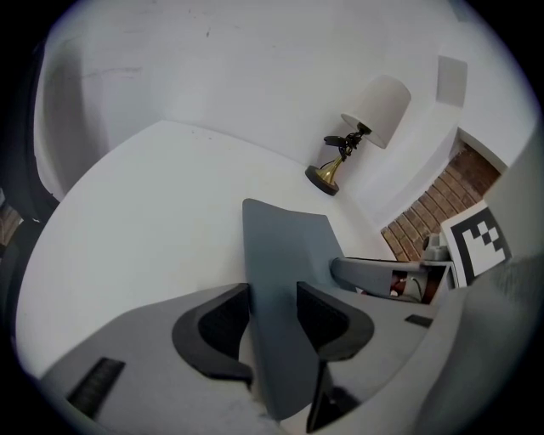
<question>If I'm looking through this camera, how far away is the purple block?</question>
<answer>The camera can't see the purple block from here.</answer>
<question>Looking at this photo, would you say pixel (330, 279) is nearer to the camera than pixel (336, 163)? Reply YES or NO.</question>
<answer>YES</answer>
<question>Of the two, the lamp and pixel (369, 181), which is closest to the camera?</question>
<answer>The lamp</answer>
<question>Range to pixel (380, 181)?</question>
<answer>21.0 inches</answer>
